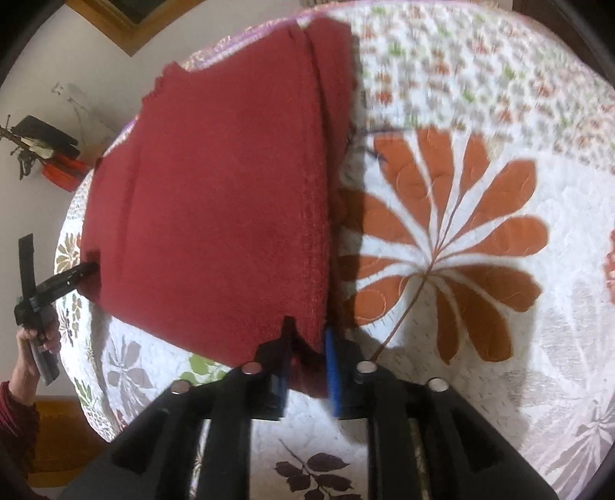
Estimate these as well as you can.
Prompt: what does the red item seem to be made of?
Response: soft fabric, possibly knit

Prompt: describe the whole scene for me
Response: A wrist or gripper camera looks down at a bed-like surface covered in white floral fabric, with a folded red cloth item lying on it. Black gripper fingers reach in from the bottom of the frame. At the left, a hand holds another black gripper device that is at the edge of the red cloth.

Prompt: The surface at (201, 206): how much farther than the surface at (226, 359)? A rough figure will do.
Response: Just about 2cm.

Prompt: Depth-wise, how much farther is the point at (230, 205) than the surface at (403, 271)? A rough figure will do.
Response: Approximately 3cm.

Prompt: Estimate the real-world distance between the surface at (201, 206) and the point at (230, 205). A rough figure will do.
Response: About 3cm.

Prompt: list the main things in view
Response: folded red cloth, floral bedcover, black gripper fingers, handheld black device, a person's hand

